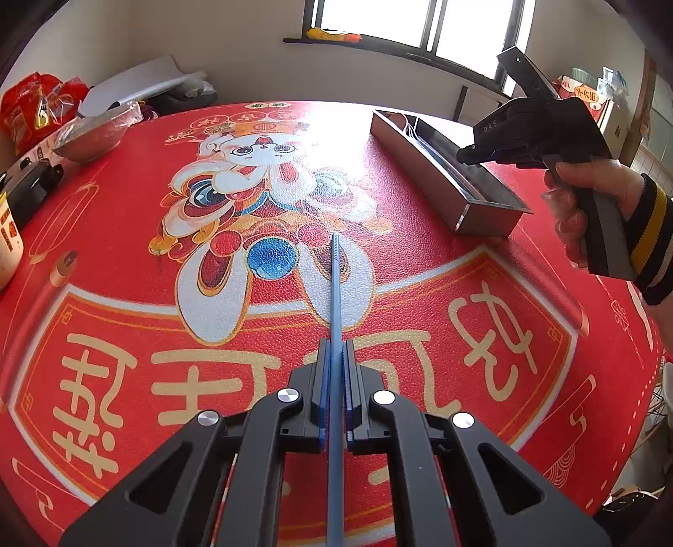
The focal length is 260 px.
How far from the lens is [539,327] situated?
0.515 ft

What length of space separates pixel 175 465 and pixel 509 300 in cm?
22.4

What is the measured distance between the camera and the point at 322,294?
15.6 cm

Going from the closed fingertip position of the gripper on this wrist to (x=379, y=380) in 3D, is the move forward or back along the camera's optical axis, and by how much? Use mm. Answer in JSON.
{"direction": "back", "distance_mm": 37}

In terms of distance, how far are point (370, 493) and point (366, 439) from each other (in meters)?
0.053

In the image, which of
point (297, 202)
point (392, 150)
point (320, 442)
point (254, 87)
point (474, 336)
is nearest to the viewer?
point (320, 442)

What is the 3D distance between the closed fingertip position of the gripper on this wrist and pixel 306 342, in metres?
0.015

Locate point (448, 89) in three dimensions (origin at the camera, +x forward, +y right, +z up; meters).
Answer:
(1.095, 0.660, 1.107)

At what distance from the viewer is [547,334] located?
0.504 feet

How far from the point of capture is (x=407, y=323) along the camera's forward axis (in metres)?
0.150

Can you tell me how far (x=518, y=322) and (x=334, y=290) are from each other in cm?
14.2

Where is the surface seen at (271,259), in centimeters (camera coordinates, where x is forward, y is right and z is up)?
(17.0, -4.2, 1.4)

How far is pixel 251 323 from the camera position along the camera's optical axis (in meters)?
0.137

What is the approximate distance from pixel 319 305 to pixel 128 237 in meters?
0.175

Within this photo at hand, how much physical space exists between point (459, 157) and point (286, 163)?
20.3 centimetres

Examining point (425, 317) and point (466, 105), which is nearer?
point (425, 317)

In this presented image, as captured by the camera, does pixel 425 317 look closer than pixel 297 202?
Yes

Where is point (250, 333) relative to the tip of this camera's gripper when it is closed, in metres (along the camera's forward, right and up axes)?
(0.003, -0.045, 0.006)

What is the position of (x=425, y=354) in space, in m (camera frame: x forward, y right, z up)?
(0.137, 0.052, -0.042)

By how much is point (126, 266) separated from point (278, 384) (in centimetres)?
14.6

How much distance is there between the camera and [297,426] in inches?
2.82

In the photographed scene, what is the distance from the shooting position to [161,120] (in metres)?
0.401

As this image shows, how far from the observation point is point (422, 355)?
136 millimetres

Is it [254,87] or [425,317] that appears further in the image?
[254,87]

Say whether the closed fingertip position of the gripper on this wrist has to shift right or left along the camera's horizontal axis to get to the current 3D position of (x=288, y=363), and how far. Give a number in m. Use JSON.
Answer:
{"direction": "left", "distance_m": 0.023}

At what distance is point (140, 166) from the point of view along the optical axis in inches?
9.89

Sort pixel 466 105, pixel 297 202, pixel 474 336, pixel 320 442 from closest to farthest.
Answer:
pixel 320 442, pixel 474 336, pixel 297 202, pixel 466 105
